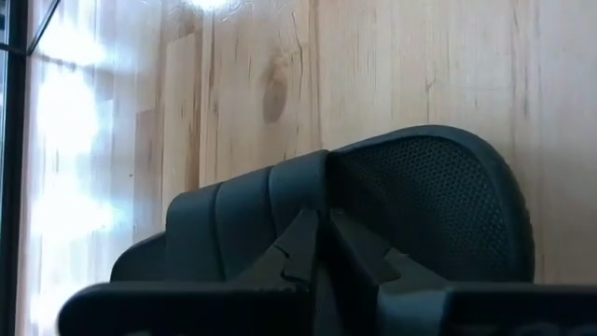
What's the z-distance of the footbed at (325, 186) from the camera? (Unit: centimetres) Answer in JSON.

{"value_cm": 10.1}

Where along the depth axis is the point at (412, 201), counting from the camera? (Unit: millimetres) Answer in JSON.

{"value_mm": 97}

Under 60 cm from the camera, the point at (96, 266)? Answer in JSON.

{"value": true}

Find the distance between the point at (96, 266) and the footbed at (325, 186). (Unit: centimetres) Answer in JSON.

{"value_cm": 30.3}

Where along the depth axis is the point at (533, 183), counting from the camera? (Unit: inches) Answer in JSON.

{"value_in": 4.3}

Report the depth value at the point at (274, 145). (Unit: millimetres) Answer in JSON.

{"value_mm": 176}

